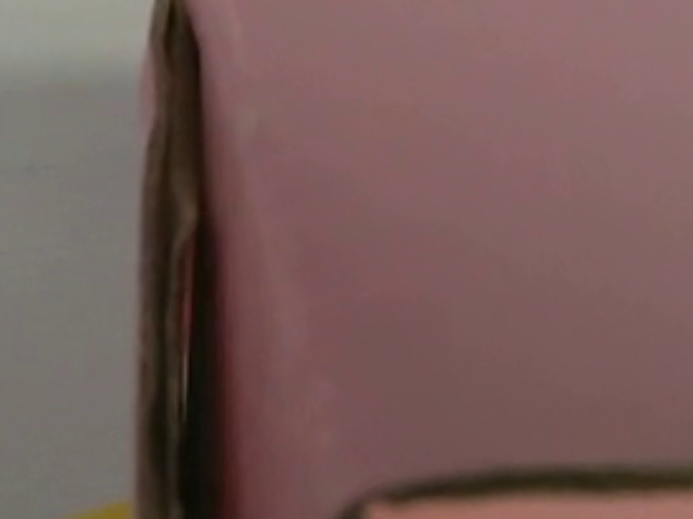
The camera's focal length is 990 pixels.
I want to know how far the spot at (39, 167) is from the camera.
11.1 inches.
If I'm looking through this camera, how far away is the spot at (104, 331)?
10.4 inches.
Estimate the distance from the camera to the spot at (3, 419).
9.4 inches.
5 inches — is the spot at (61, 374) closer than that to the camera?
No.
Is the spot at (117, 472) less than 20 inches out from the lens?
Yes.
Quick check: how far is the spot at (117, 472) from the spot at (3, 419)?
1.2 inches.
